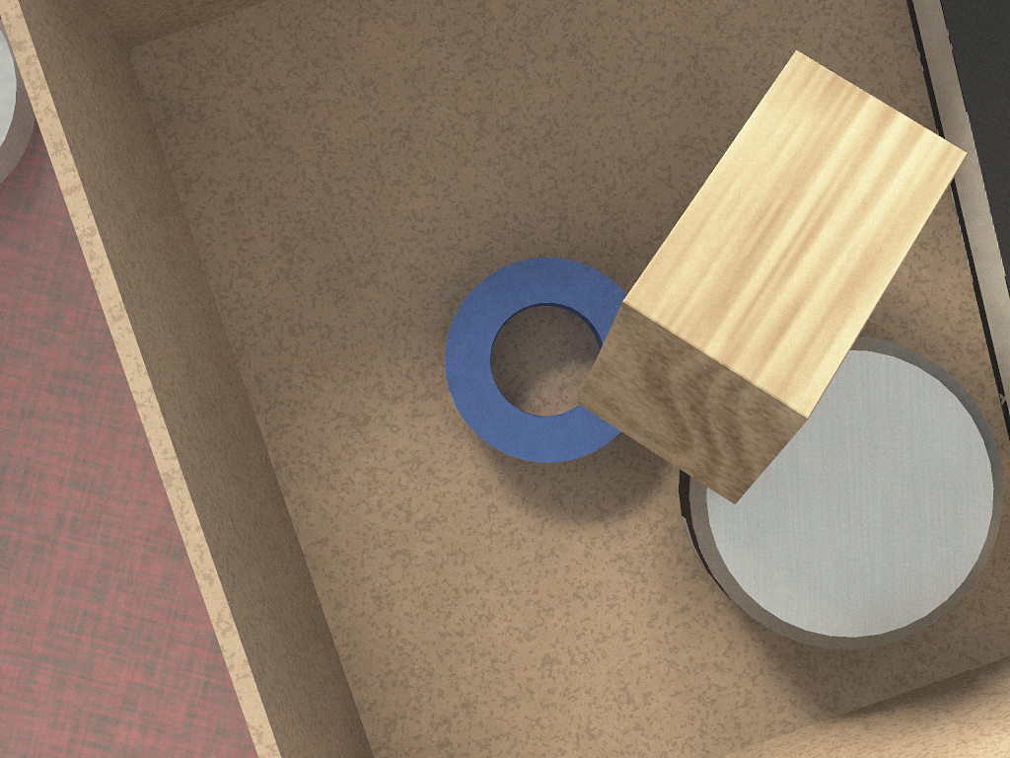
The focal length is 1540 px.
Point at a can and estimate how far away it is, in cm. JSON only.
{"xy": [860, 508], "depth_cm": 41.3}
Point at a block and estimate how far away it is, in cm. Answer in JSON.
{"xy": [768, 277], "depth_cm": 34.9}
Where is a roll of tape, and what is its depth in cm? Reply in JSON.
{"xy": [480, 336], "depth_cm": 42.9}
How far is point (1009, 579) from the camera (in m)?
0.448
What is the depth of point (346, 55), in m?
0.448
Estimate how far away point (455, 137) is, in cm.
44.8
